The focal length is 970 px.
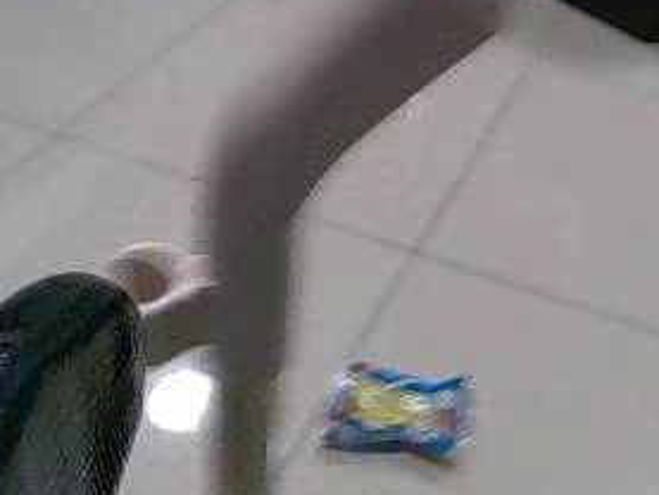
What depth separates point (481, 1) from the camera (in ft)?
0.36

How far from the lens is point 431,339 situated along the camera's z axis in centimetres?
107.0

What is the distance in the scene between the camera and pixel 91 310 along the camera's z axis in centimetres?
9.2

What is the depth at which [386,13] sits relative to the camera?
0.371 feet

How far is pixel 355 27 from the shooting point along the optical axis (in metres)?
0.12

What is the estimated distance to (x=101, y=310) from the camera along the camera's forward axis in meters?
0.09

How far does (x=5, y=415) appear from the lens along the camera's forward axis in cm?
7.0
